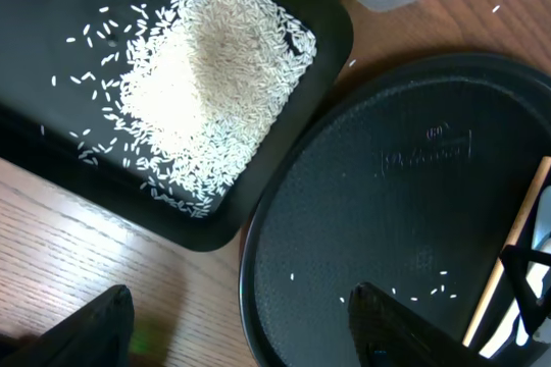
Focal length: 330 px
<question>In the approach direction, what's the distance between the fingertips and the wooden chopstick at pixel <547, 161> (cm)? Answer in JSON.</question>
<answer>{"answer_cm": 21.6}</answer>
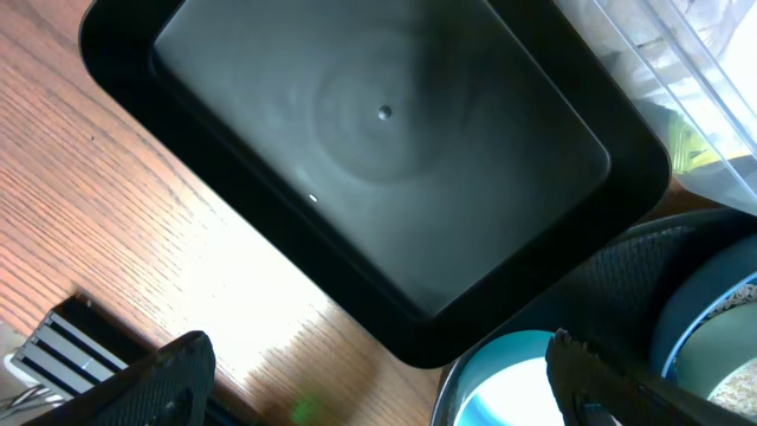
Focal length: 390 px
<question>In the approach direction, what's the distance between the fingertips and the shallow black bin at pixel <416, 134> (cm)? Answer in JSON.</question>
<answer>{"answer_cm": 16.3}</answer>
